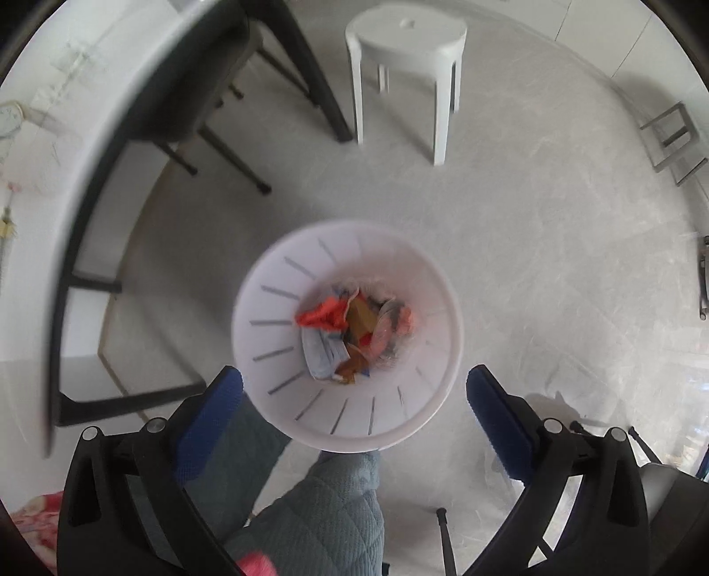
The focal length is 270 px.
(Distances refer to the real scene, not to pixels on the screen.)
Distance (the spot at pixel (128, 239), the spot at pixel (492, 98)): 71.2 inches
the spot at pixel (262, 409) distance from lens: 10.9 inches
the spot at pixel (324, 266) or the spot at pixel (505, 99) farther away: the spot at pixel (505, 99)
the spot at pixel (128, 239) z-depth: 41.0 inches
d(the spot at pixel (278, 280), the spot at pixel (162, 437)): 11.0 inches
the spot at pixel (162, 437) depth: 2.4 inches
